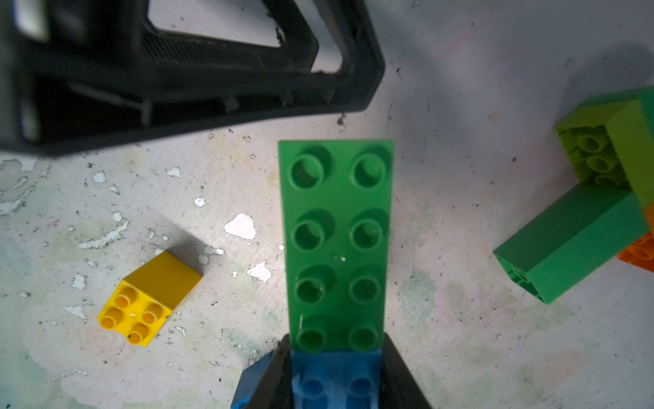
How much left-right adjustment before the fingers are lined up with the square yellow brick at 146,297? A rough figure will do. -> About 11 cm to the left, I think.
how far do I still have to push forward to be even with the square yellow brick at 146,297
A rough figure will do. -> 4 cm more.
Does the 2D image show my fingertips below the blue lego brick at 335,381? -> No.
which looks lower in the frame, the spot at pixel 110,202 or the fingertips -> The fingertips are lower in the frame.
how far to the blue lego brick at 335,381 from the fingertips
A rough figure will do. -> Around 2 cm, I'd say.
